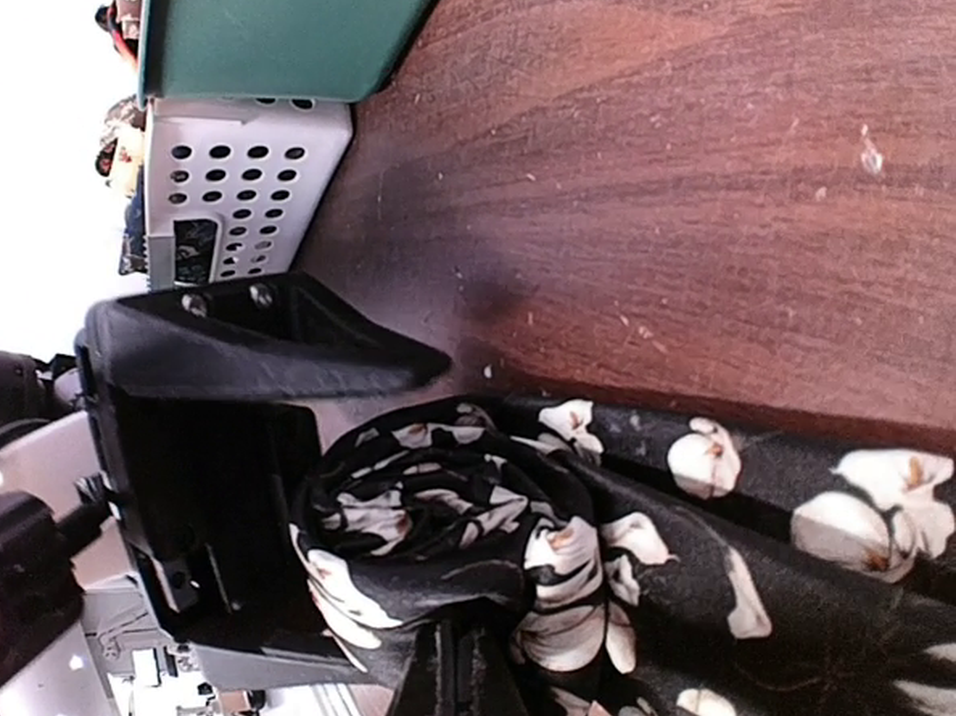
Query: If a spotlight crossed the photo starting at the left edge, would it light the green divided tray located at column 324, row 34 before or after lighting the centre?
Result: Before.
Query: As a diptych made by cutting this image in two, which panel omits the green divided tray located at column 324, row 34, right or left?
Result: Right.
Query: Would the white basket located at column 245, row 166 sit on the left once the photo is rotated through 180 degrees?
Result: No.
